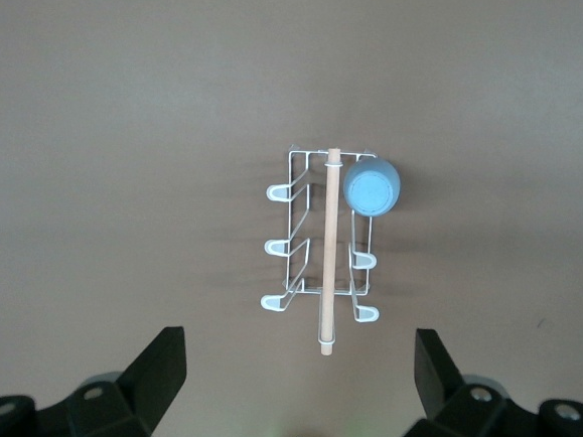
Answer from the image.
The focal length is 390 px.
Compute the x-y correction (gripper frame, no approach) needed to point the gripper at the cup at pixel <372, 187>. 2.5 inches to the right / 2.2 inches up
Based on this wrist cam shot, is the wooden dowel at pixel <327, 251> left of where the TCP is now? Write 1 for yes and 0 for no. 0
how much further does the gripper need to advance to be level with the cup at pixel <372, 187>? 11.5 inches
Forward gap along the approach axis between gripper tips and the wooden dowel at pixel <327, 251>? 11.3 inches
